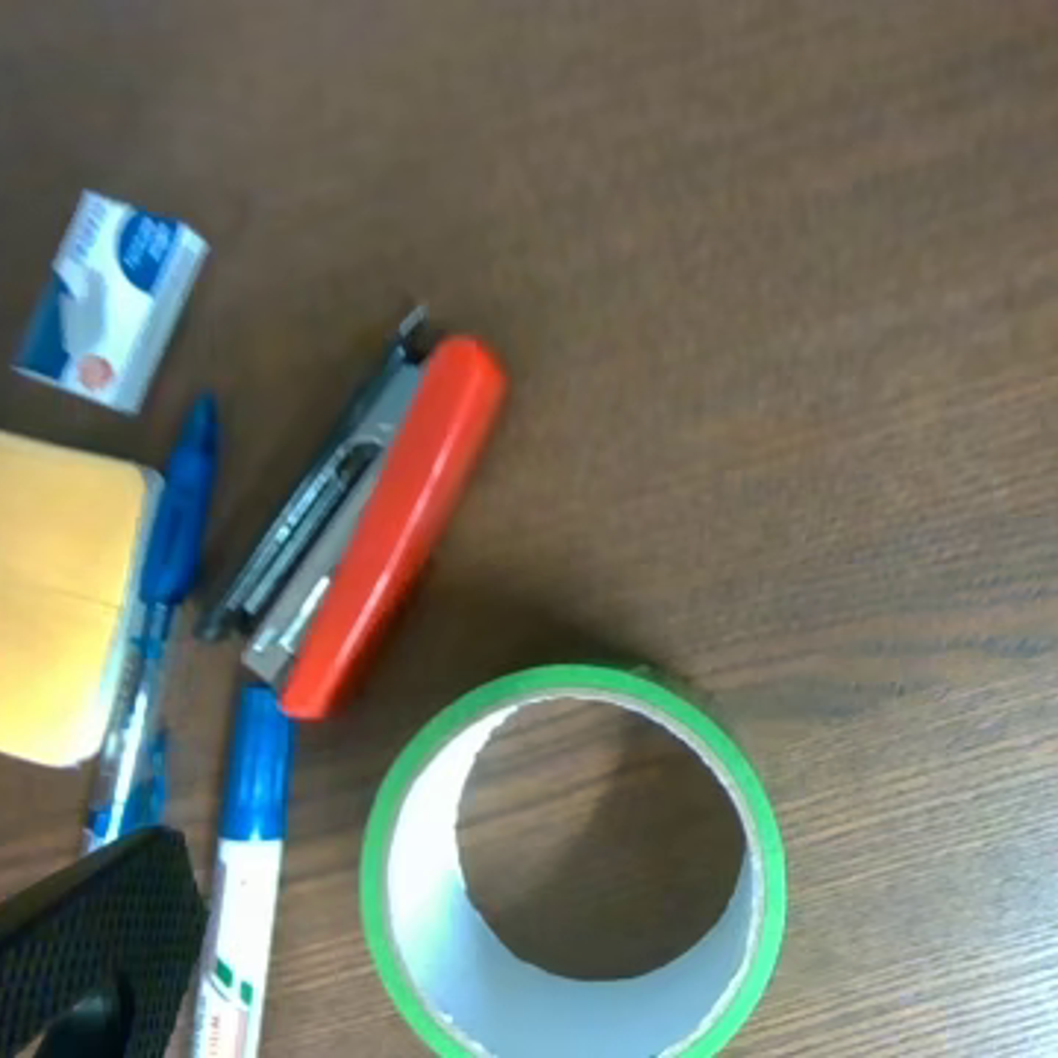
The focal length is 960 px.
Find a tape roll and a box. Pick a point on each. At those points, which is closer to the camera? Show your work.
Tape roll: at (483, 1003), depth ~ 21.2 cm
Box: at (130, 254), depth ~ 25.0 cm
Comparison: 21.2 < 25.0
Closer: tape roll
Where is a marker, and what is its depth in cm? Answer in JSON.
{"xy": [236, 953], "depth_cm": 23.4}
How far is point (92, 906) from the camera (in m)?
0.078
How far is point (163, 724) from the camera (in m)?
0.253
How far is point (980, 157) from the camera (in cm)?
25.5
